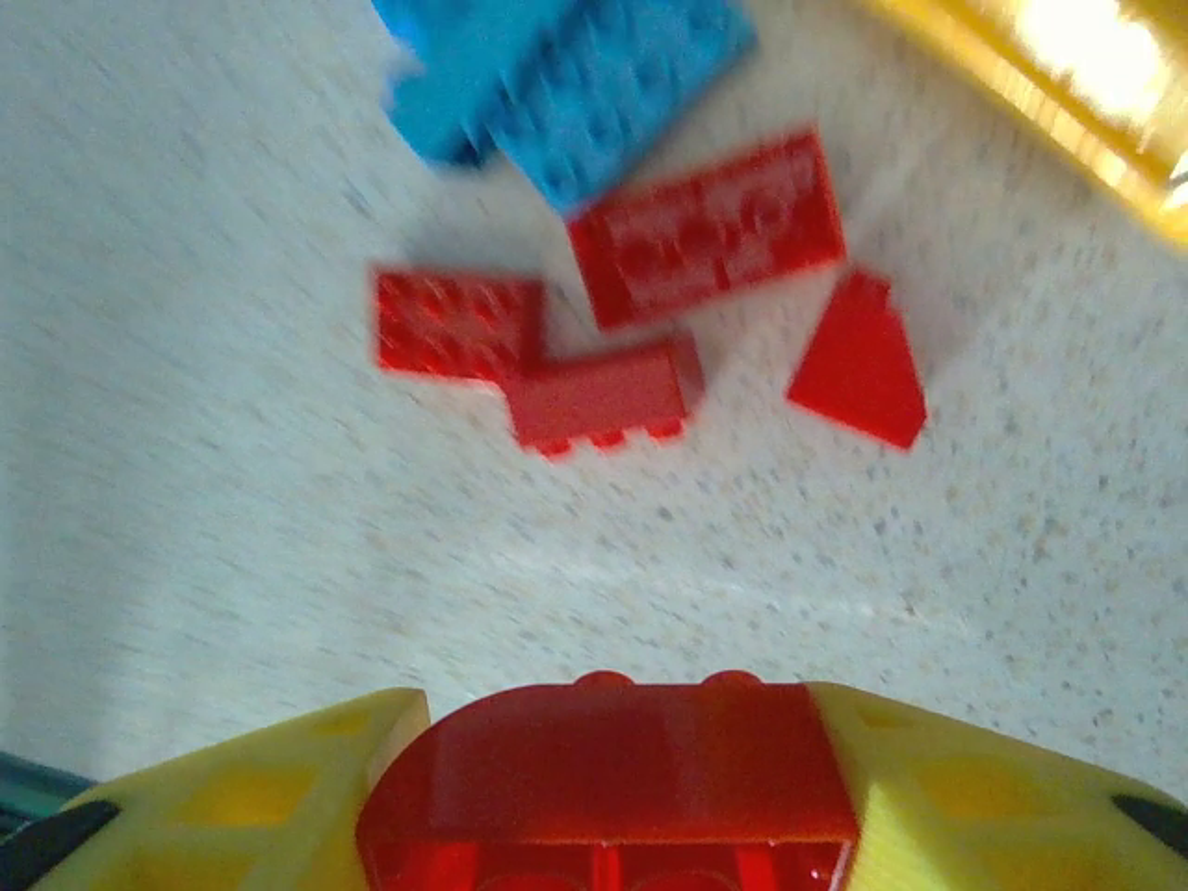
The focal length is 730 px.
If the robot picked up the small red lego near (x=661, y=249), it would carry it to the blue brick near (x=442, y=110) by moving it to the left in the frame.
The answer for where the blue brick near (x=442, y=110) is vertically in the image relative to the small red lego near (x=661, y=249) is up.
